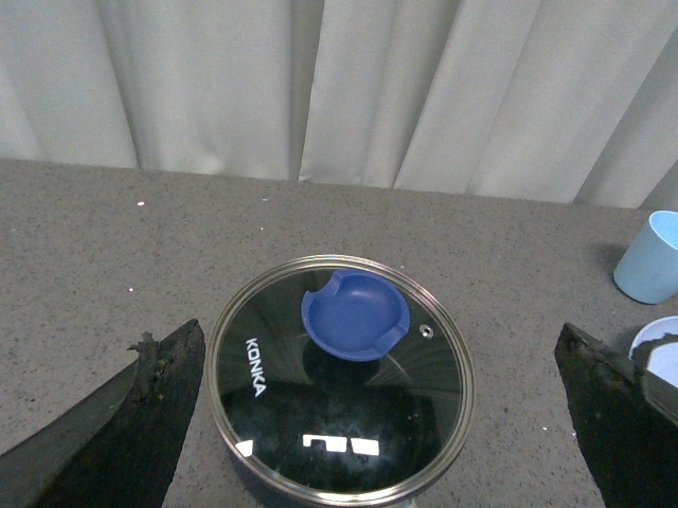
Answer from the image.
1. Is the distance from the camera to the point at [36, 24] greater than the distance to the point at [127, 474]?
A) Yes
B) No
A
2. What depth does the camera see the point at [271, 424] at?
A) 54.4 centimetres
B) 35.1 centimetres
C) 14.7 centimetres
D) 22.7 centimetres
D
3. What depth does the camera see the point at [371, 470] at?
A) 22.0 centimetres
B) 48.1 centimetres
A
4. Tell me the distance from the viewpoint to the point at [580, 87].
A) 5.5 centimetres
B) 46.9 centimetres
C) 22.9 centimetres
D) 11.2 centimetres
B
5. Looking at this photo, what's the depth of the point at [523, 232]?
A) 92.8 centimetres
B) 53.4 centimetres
B
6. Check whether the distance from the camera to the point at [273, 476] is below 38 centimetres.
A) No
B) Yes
B
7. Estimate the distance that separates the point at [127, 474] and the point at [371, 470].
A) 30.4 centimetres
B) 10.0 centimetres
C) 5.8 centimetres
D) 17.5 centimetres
D
